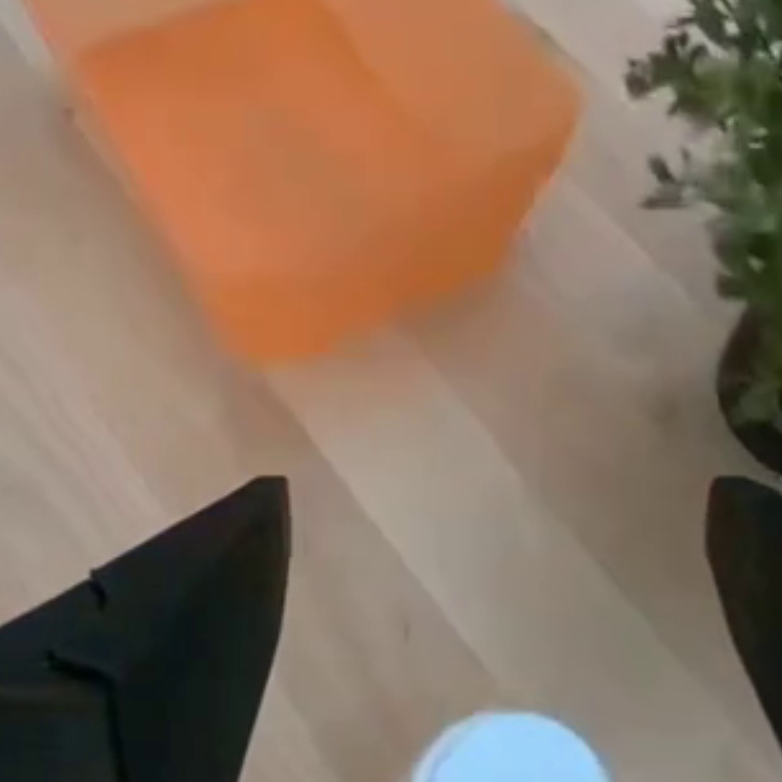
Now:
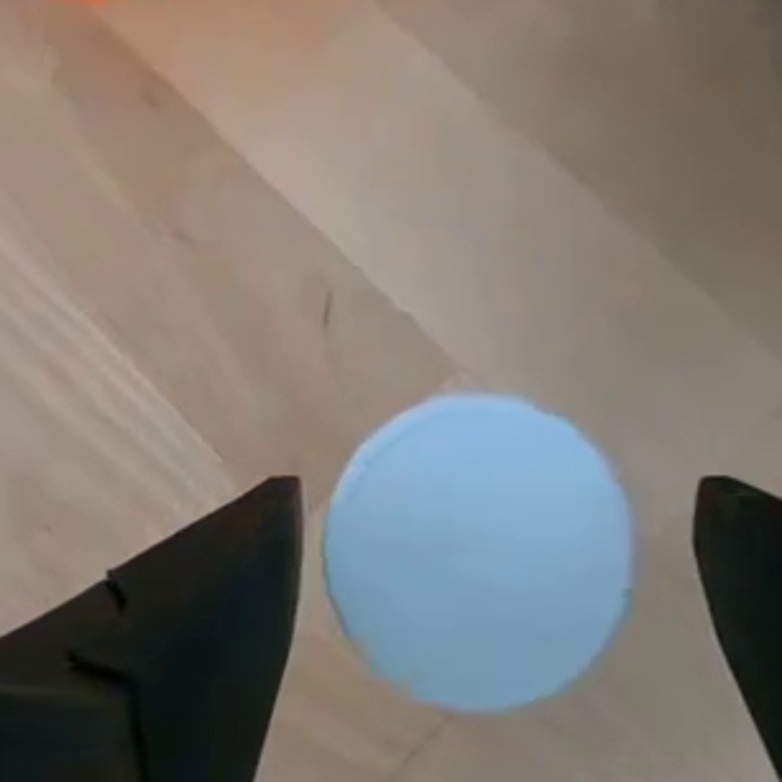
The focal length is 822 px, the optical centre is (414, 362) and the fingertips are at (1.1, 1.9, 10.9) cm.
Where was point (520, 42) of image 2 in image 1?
[557, 449]
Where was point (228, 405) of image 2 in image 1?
[325, 696]
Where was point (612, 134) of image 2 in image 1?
[615, 526]
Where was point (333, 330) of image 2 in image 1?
[410, 643]
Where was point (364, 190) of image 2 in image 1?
[440, 538]
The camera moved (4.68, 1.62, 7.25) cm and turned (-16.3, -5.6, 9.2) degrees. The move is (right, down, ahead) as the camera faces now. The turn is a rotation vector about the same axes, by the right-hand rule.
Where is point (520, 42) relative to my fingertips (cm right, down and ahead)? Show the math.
In image 1: (557, 449)
Lens distortion: small
Without the rotation = (557, 449) rotated by (16.3, 5.6, -9.2) degrees = (638, 181)
Disparity in y = 181 − 42 = 139 px
Pixels from centre = 181 − 362 = -181 px
Depth = (focal length × move down − pixels from centre × move ahead) ÷ disparity = (822 × 1.62 − (-181) × 7.25) ÷ 139 = (1331.64 − (-1312.25)) ÷ 139 = 2643.89 ÷ 139 = 19.0 cm
Right of the camera = (x − centre x) × depth ÷ focal length = (520 − 414) × 19.0 ÷ 822 = 2.5 cm
Down from the camera = (y − centre y) × depth ÷ focal length = (42 − 362) × 19.0 ÷ 822 = -7.4 cm
From the fingertips = (right, down, depth) − fingertips = (2.5, -7.4, 19.0) − (1.1, 1.9, 10.9) = (1.4, -9.3, 8.1) cm
If I closed now, would that point be between the fingertips? no
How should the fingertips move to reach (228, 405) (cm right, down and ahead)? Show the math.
In image 1: (325, 696)
Lens distortion: small
Without the rotation = (325, 696) rotated by (16.3, 5.6, -9.2) degrees = (442, 449)
Disparity in x = 442 − 228 = 214 px
Pixels from centre = 442 − 414 = 28 px
Depth = (focal length × move right − pixels from centre × move ahead) ÷ disparity = (822 × 4.68 − 28 × 7.25) ÷ 214 = (3846.96 − 203) ÷ 214 = 3643.96 ÷ 214 = 17.0 cm
Right of the camera = (x − centre x) × depth ÷ focal length = (228 − 414) × 17.0 ÷ 822 = -3.8 cm
Down from the camera = (y − centre y) × depth ÷ focal length = (405 − 362) × 17.0 ÷ 822 = 0.9 cm
From the fingertips = (right, down, depth) − fingertips = (-3.8, 0.9, 17.0) − (1.1, 1.9, 10.9) = (-4.9, -1.0, 6.1) cm
If I closed now, would that point be between the fingertips? no
